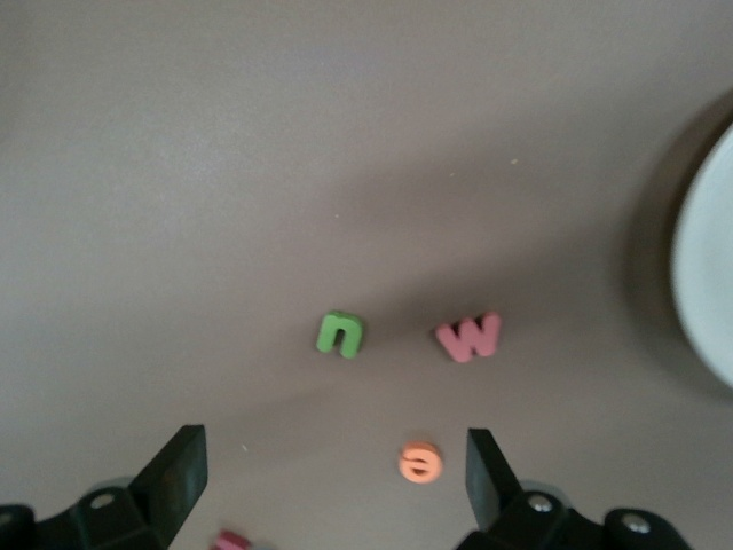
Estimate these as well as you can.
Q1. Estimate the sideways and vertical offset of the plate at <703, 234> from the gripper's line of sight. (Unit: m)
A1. right by 0.188 m, up by 0.074 m

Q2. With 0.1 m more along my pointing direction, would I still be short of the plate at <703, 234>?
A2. nope

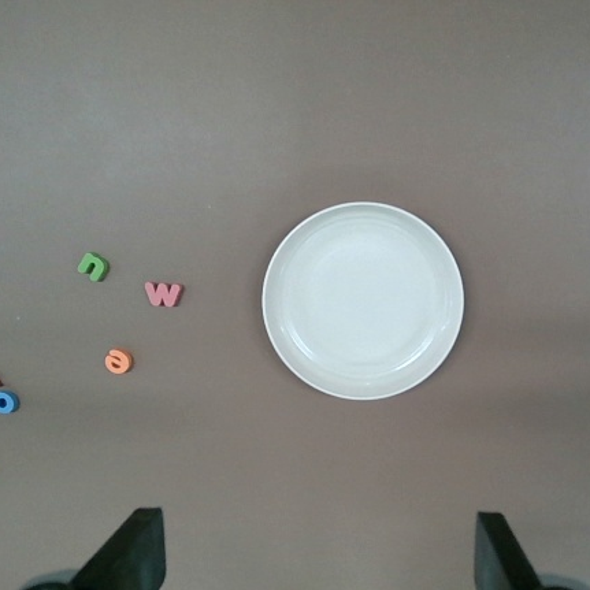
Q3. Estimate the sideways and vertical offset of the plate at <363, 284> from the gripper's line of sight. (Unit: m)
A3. right by 0.019 m, up by 0.063 m

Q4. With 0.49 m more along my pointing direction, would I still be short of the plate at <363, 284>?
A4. nope

